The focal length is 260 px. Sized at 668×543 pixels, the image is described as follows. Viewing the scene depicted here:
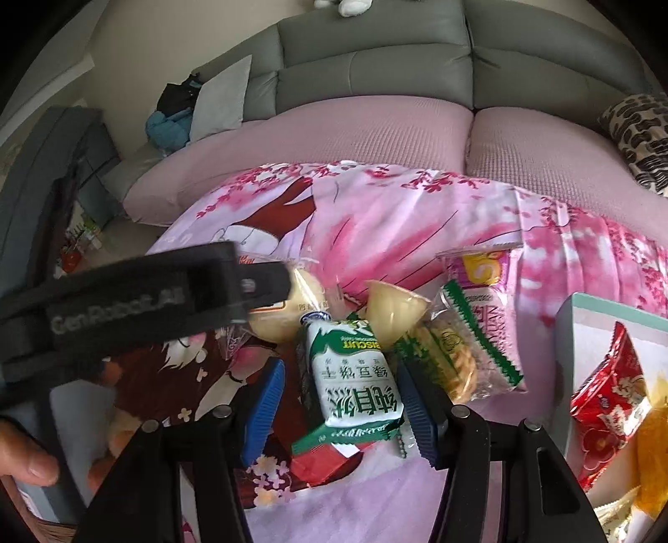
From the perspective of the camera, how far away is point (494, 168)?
289 millimetres

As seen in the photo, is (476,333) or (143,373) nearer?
(476,333)

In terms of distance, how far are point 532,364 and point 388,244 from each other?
5.76 inches

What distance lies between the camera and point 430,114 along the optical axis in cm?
46.3

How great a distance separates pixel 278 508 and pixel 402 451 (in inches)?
3.21

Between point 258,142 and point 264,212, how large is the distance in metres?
0.412

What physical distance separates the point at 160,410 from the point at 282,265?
0.171m

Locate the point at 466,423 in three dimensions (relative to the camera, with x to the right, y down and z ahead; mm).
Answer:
(38, 38, 63)

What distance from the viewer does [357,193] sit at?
257 mm

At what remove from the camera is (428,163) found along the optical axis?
329 mm

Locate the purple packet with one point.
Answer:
(484,292)

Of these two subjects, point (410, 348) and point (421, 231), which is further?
point (421, 231)

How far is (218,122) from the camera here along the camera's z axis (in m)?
0.868

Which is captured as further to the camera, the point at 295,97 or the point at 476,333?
the point at 295,97

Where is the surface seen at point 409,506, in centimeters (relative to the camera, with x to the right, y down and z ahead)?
(3.8, 11.2, 9.8)

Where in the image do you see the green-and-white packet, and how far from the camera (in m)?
(355, 376), 0.108 m

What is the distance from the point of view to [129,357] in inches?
7.63

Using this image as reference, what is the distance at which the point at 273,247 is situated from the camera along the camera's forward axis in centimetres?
23.1

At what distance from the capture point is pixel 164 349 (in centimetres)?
19.4
